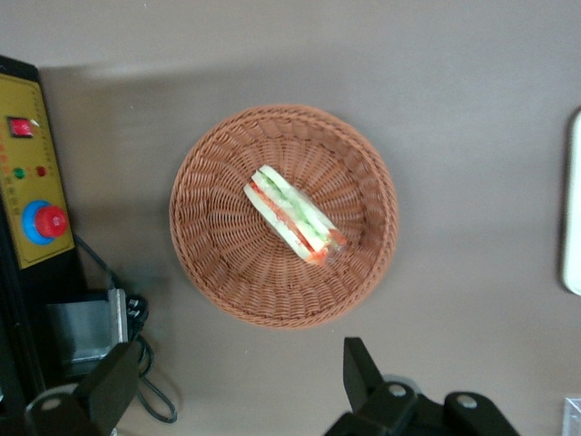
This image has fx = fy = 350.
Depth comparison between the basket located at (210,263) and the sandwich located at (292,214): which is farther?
the basket

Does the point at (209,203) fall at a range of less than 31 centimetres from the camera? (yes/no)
no

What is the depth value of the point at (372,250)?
~46.9 centimetres

